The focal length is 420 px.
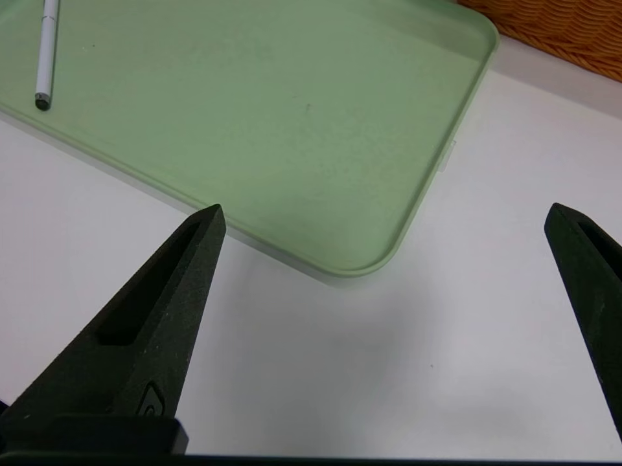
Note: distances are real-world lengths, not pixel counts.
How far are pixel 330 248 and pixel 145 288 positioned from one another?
0.185 m

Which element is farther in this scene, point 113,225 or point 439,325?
point 113,225

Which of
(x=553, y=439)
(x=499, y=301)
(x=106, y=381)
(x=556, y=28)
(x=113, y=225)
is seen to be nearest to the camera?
(x=106, y=381)

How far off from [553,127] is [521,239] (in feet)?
0.344

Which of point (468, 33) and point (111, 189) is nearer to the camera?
point (111, 189)

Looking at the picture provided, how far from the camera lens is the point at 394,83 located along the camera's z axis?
327 mm

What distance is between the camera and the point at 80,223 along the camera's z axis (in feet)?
0.938

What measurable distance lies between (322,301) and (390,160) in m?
0.114

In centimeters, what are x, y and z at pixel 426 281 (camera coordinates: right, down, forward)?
(7.3, 3.1, 25.9)

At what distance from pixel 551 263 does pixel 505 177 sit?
0.069 m

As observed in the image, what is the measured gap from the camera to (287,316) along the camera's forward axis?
253mm

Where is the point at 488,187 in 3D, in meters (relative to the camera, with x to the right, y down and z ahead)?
(0.125, -0.032, 0.286)

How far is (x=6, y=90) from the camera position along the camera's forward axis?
0.334 metres

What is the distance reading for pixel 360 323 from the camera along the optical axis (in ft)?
0.819

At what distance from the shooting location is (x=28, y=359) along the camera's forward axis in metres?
0.250

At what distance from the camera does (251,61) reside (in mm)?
342

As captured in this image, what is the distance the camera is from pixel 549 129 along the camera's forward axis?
307mm

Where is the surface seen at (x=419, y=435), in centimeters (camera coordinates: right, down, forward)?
(5.9, 11.0, 22.1)

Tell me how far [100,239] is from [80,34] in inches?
7.51

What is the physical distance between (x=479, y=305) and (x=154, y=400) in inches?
8.55

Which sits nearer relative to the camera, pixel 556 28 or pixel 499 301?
pixel 499 301

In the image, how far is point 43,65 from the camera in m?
0.337

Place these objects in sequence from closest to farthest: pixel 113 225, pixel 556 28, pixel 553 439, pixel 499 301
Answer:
pixel 553 439 < pixel 499 301 < pixel 113 225 < pixel 556 28
